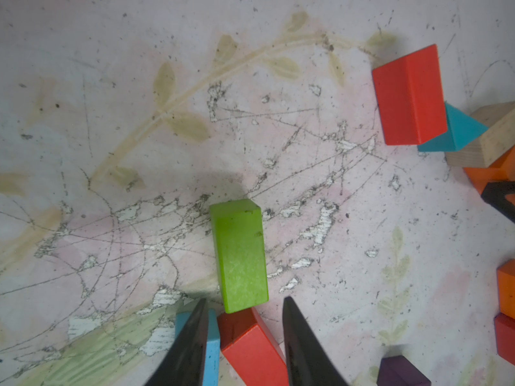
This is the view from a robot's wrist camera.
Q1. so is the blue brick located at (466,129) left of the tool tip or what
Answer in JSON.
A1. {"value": false}

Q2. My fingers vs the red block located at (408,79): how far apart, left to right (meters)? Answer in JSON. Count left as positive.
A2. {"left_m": -0.113}

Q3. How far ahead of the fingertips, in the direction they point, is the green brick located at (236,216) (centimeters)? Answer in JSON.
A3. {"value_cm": 4.7}

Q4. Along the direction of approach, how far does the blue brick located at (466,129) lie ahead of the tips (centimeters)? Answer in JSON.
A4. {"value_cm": 10.9}

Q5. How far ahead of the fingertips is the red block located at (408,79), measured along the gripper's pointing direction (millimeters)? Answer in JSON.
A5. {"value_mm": 105}

